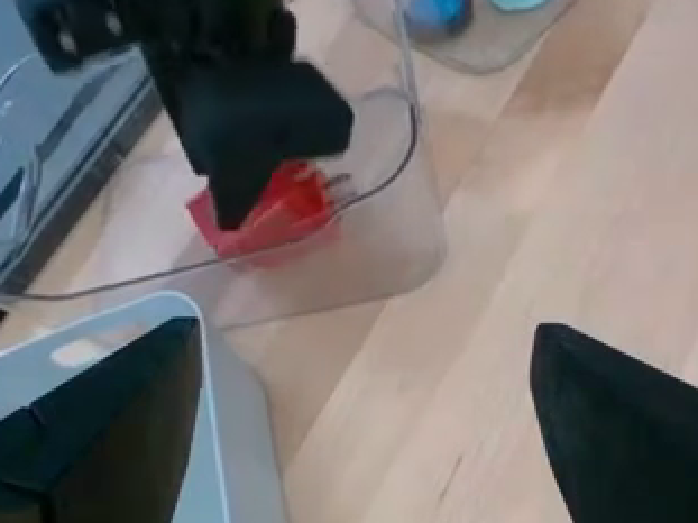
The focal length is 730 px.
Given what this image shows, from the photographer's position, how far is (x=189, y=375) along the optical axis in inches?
3.85

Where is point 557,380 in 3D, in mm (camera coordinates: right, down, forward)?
(27, 16, 99)

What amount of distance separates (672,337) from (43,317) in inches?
14.68

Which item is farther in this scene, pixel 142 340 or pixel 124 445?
pixel 142 340

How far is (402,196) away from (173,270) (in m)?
0.150

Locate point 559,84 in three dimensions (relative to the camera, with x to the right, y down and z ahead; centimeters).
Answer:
(12.1, -10.3, 42.6)

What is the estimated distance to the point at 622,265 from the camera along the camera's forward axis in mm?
365

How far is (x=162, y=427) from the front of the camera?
87 mm

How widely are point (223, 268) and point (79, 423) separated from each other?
37.4 cm

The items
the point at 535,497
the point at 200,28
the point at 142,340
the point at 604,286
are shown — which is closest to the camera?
the point at 142,340

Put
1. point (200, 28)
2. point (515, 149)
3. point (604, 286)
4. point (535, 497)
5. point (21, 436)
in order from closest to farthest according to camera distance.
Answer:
1. point (21, 436)
2. point (200, 28)
3. point (535, 497)
4. point (604, 286)
5. point (515, 149)

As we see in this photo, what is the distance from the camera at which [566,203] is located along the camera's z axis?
1.280ft

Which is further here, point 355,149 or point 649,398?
point 355,149

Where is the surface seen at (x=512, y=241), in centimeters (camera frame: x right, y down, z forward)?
(8.5, -1.1, 38.9)

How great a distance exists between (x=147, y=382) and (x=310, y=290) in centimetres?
33.4

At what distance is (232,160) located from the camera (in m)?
0.270

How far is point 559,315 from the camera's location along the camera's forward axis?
0.364 meters

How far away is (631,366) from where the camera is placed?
91mm

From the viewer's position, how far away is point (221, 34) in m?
0.300

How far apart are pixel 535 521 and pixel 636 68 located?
0.251 m

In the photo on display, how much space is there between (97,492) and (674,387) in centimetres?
6.3

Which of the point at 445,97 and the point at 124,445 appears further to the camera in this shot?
the point at 445,97

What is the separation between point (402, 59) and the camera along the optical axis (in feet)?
1.556
